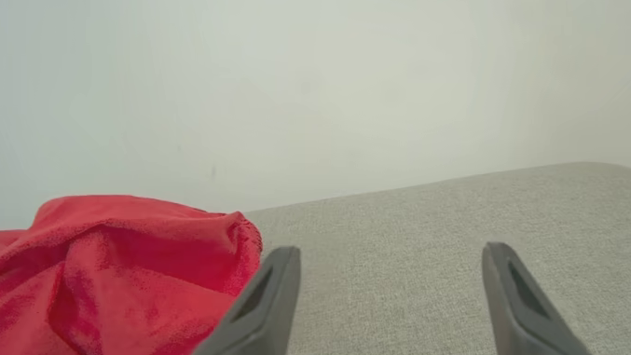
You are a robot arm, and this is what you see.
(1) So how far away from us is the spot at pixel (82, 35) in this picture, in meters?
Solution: It's roughly 0.615 meters from the lens.
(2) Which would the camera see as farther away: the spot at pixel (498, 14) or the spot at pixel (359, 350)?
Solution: The spot at pixel (498, 14) is further.
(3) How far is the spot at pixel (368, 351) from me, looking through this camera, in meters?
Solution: Somewhere near 0.248 meters.
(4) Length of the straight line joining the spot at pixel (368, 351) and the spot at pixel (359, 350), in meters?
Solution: ~0.005 meters
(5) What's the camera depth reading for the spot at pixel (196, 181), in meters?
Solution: Close to 0.665 meters.
